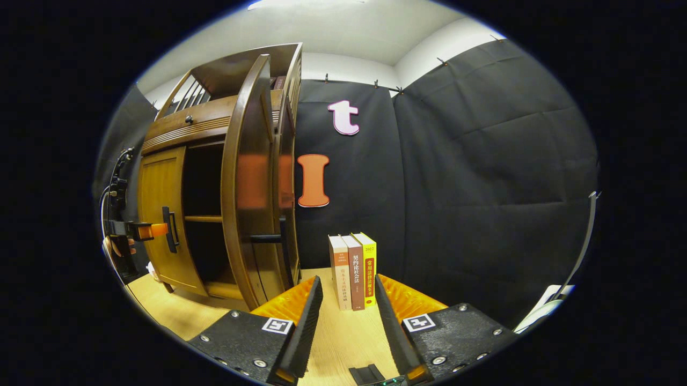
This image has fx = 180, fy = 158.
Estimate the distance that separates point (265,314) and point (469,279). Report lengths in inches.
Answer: 37.7 inches
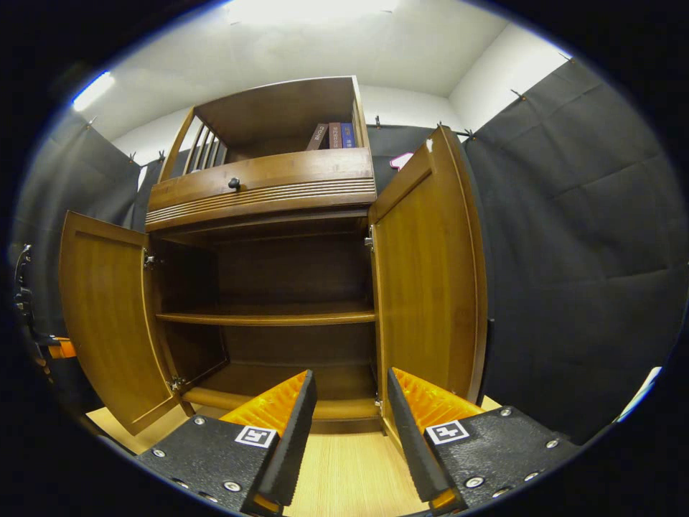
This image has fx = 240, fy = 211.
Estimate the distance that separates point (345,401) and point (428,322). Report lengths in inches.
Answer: 19.6 inches
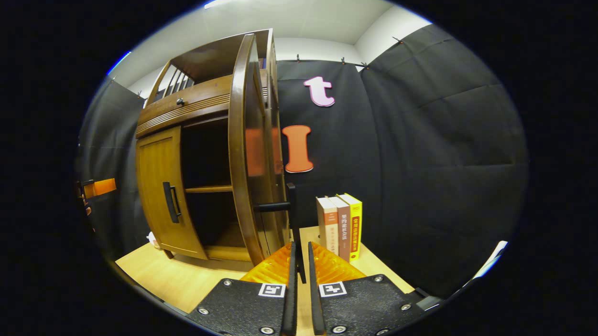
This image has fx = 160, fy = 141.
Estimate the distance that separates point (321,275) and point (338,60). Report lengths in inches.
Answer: 64.4 inches
